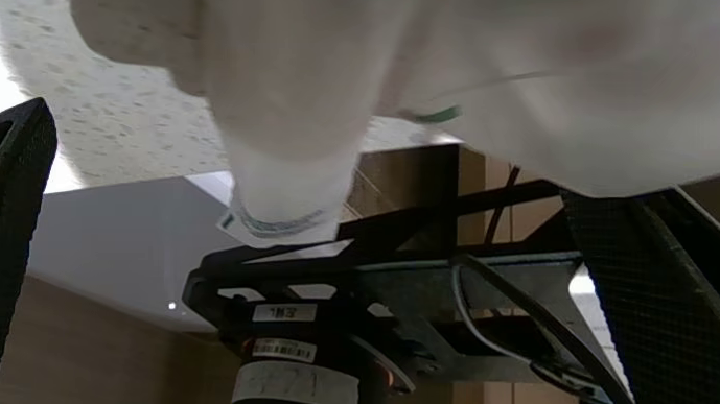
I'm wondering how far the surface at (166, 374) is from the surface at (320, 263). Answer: 191.8 centimeters
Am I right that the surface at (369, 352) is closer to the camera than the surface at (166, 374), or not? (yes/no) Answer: Yes
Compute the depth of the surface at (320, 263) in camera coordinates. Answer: 35.4 centimeters
